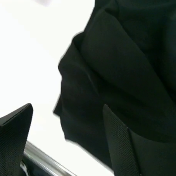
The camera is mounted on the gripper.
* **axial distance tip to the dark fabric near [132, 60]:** 5.6 centimetres
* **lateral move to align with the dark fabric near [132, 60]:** 7.3 centimetres to the right
